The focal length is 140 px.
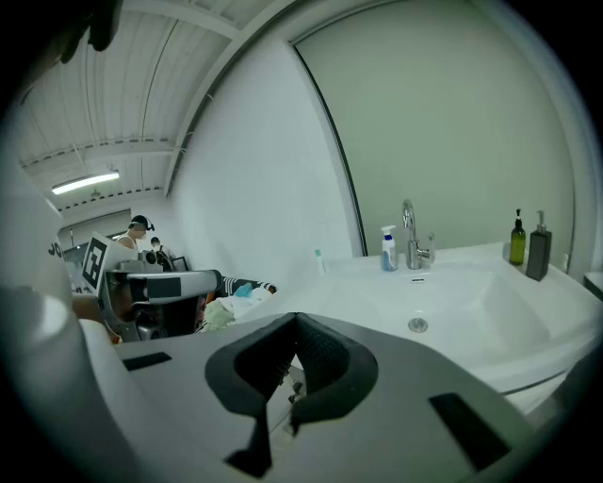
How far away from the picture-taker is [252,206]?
3.229 ft

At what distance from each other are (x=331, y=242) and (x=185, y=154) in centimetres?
261.0

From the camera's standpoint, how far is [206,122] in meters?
1.172

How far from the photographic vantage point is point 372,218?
73.1 centimetres

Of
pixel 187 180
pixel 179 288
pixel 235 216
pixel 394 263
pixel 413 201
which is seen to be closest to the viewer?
pixel 179 288

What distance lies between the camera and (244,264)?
1.246 meters

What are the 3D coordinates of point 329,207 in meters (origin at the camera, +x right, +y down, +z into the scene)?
(0.141, -0.173, 0.665)

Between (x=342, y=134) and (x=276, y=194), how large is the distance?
1.735 ft

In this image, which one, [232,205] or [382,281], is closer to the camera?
[382,281]

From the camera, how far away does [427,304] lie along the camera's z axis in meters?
0.375

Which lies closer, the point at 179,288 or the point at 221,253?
the point at 179,288

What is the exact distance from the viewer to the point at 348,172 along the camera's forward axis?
733 mm

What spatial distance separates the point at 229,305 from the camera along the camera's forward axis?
94.5cm

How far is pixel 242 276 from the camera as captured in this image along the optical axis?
132.1 cm

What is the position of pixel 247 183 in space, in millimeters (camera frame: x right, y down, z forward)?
(-385, -436, 965)

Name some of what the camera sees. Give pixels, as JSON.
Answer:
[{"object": "sink", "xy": [472, 302]}]

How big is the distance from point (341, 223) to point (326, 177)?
227mm

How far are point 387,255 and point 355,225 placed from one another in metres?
0.307
